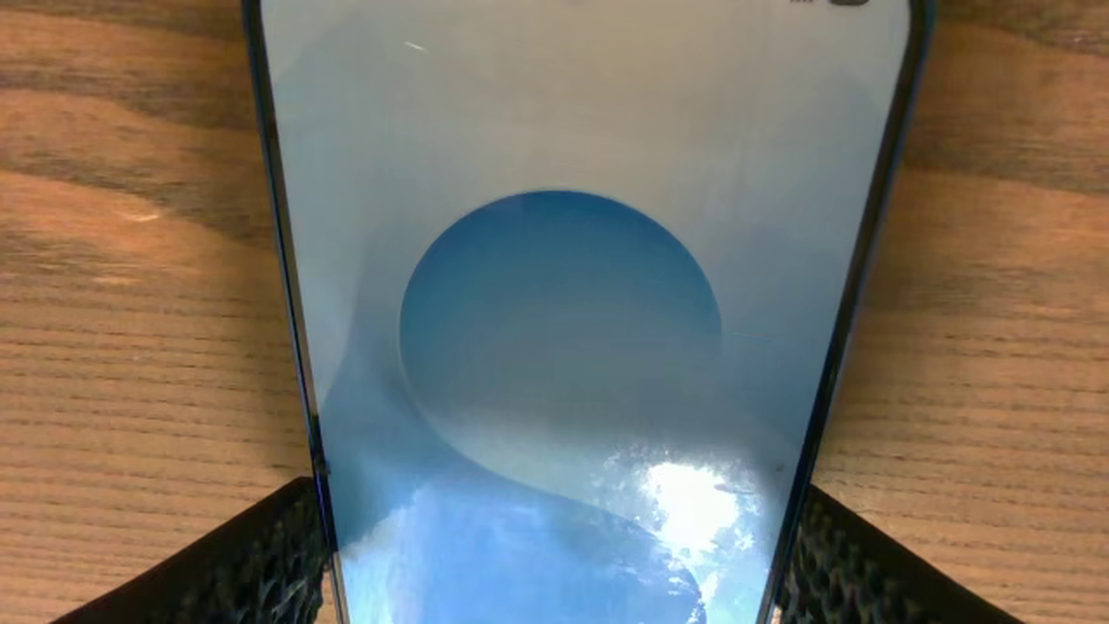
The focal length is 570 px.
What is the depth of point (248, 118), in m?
0.07
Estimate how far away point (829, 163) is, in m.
0.07
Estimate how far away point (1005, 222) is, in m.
0.07
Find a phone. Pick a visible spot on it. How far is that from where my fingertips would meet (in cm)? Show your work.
Where the fingertips would meet: pixel (552, 512), depth ~ 9.5 cm
Phone: pixel (579, 174), depth ~ 7.0 cm
Ahead = object depth - fingertip depth = 7.0 - 9.5 = -2.5 cm
Right of the fingertips ~ 0.4 cm
Down from the fingertips ~ -5.1 cm
Straight-line distance = sqrt(ahead**2 + right**2 + down**2) = sqrt((-2.5)**2 + 0.4**2 + (-5.1)**2) = 5.7 cm
